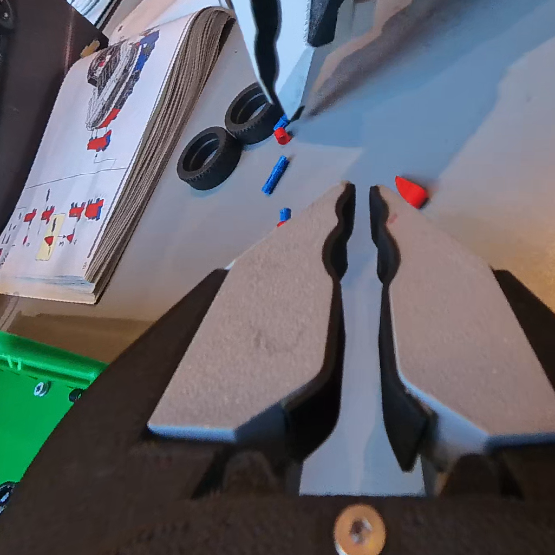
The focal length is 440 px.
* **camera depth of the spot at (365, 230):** 19.7 cm.
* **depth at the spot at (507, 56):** 18.0 cm.
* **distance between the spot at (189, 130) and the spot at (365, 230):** 20.2 cm.
